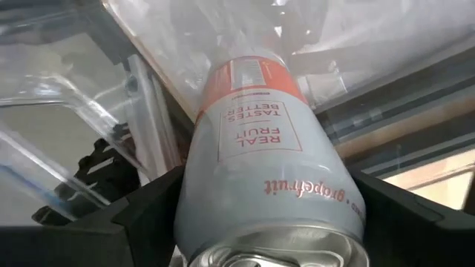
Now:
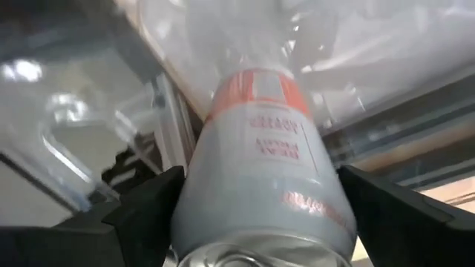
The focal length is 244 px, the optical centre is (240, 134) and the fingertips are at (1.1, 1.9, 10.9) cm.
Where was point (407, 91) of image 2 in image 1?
[387, 74]
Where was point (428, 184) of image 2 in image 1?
[407, 166]
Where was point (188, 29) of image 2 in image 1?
[172, 13]
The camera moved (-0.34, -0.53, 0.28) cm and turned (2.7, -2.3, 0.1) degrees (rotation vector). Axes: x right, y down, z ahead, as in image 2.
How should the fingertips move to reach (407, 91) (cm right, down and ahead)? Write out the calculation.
Same point in image 1: (387, 74)
Lens distortion: small
Without the rotation = (387, 74) rotated by (-2.7, 2.3, -0.1) degrees = (399, 84)
Disparity in x = 399 - 407 = -8 px, too small to triangulate
Depth by eye ≈ 17.4 cm
Right of the camera = (x - centre x) · depth / focal length = (407 - 240) · 17.4 / 244 = 11.9 cm
Down from the camera = (y - centre y) · depth / focal length = (91 - 134) · 17.4 / 244 = -3.1 cm
Offset = (right, down, depth) - fingertips = (11.9, -3.1, 17.4) - (1.1, 1.9, 10.9) = (10.8, -5.0, 6.5) cm
Would the fingertips close on that exact spot? no
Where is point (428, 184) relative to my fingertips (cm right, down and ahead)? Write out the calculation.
Same point in image 1: (407, 166)
Lens distortion: small
Without the rotation = (407, 166) rotated by (-2.7, 2.3, -0.1) degrees = (423, 179)
Disparity in x = 423 - 428 = -5 px, too small to triangulate
Depth by eye ≈ 20.9 cm
Right of the camera ≈ 16.3 cm
Down from the camera ≈ 4.3 cm
Offset = (right, down, depth) - fingertips = (16.3, 4.3, 20.9) - (1.1, 1.9, 10.9) = (15.2, 2.4, 10.0) cm
Would the fingertips close on that exact spot? no
